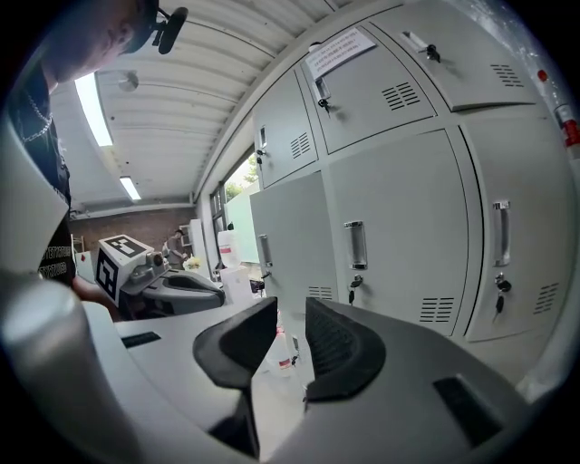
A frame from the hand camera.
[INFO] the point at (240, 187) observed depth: 2.44 m
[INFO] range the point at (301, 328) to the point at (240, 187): 2.52 m
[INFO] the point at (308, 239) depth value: 0.38 m
